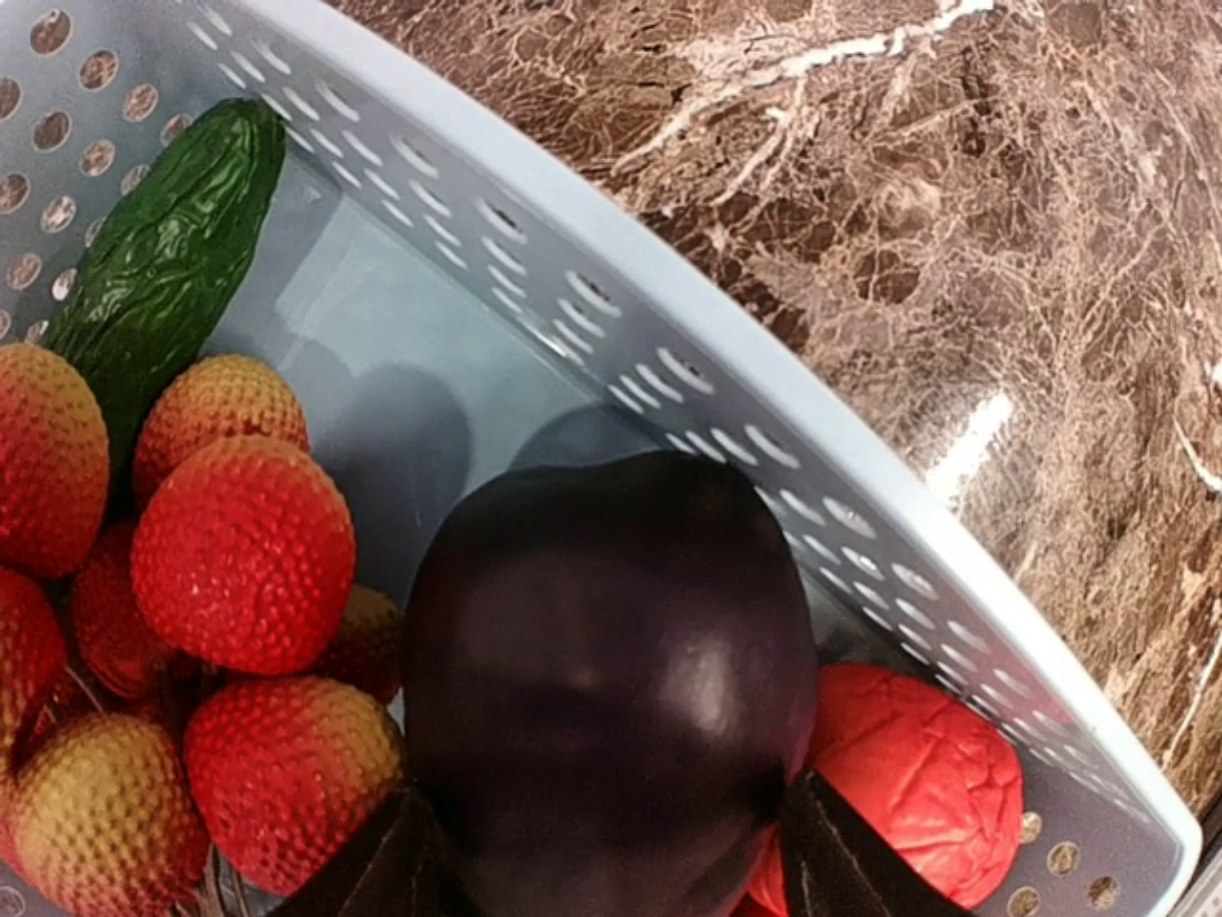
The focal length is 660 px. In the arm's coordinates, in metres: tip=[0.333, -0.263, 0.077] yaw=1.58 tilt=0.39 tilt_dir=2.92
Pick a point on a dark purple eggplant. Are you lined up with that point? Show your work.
Dark purple eggplant: pixel (613, 673)
Where the gripper would land: (610, 808)
Error right in the picture ≈ 0.000 m
Error up in the picture ≈ 0.027 m
Picture right, in the arm's axes = (cos(yaw), sin(yaw)) = (cos(1.58), sin(1.58)) = (-0.009, 1.000)
Picture up, in the arm's axes = (-sin(yaw), cos(yaw)) = (-1.000, -0.009)
Move = error right × picture right + error up × picture up = 0.000 × (-0.009, 1.000) + 0.027 × (-1.000, -0.009) = (-0.027, 0.000) m
New position = tip + move = (0.333, -0.263) + (-0.027, 0.000) = (0.306, -0.263) m
Length of the move = √((-0.027)² + 0.000²) = 0.027 m
Lined up (within 0.02 m)? 0.027 ≥ 0.02, so no
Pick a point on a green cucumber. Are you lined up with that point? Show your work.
Green cucumber: pixel (163, 268)
Where the gripper would land: (610, 808)
Error right in the picture ≈ -0.079 m
Error up in the picture ≈ 0.092 m
Picture right, in the arm's axes = (cos(yaw), sin(yaw)) = (cos(1.58), sin(1.58)) = (-0.009, 1.000)
Picture up, in the arm's axes = (-sin(yaw), cos(yaw)) = (-1.000, -0.009)
Move = error right × picture right + error up × picture up = -0.079 × (-0.009, 1.000) + 0.092 × (-1.000, -0.009) = (-0.091, -0.080) m
New position = tip + move = (0.333, -0.263) + (-0.091, -0.080) = (0.242, -0.343) m
Length of the move = √((-0.091)² + (-0.080)²) = 0.121 m
Lined up (within 0.02 m)? 0.121 ≥ 0.02, so no
